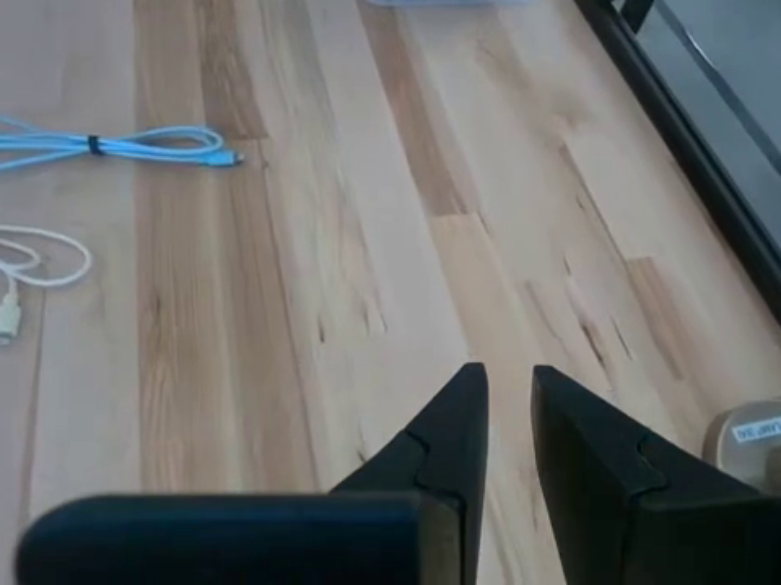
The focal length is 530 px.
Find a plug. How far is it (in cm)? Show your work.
Pixel: (5, 327)
Edges: (2, 346), (11, 293)
Size in the image = sqrt((11 - 2)^2 + (346 - 293)^2) = 54 px
Real size: about 2.8 cm
Depth = focal length * real size / size in the image = 530 * 2.8 / 54 = 27.5 cm
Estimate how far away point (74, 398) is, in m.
0.26
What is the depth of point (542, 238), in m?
0.37
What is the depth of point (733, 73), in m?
2.17
